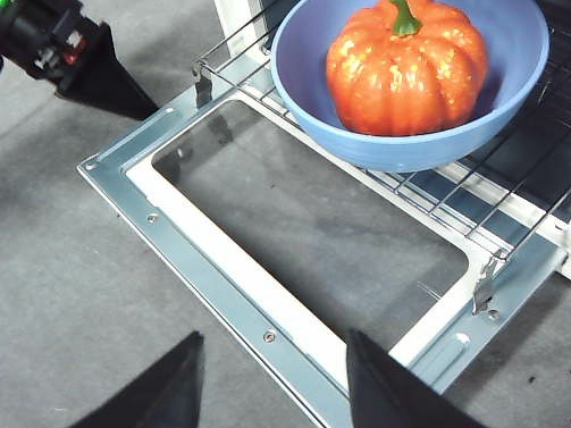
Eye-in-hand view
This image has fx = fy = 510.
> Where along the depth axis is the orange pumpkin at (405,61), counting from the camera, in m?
0.249m
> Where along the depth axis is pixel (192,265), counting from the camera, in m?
0.314m
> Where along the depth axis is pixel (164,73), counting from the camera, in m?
0.494m
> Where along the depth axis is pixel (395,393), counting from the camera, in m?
0.089m
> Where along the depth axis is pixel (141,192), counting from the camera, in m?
0.357m
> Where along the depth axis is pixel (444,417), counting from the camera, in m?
0.081m
